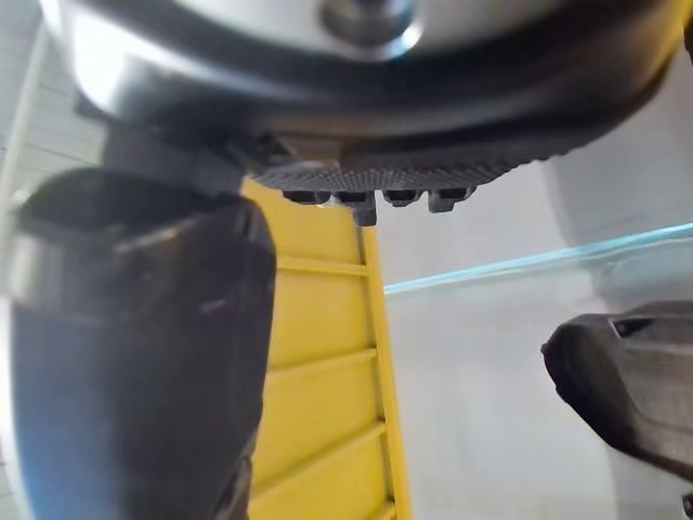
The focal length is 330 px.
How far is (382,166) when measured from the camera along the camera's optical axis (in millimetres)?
63

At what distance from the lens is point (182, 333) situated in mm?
48

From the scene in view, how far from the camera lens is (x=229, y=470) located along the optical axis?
0.203ft

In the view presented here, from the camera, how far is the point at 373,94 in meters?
0.049

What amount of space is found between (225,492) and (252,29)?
0.078 m

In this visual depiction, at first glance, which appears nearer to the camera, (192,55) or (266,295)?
(192,55)

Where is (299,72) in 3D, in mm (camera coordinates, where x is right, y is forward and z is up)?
(-8, 46, 28)

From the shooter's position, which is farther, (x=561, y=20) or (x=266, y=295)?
(x=266, y=295)

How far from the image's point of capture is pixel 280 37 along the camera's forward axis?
4.4 cm

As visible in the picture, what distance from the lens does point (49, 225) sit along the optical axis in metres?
0.039

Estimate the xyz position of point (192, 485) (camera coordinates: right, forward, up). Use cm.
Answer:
(-2.7, 5.5, -3.6)

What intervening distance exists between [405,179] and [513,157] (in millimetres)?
21

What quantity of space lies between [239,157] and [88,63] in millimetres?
24

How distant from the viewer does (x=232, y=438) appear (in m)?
0.060

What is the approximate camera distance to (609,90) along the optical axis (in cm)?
5.1

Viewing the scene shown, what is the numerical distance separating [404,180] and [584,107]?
0.033m

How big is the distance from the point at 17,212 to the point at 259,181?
0.131ft

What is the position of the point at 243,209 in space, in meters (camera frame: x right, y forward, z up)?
(-0.019, 0.057, 0.010)

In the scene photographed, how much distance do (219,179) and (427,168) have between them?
1.53 inches

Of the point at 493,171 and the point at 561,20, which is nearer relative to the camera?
the point at 561,20

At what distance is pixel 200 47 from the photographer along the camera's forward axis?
44 millimetres
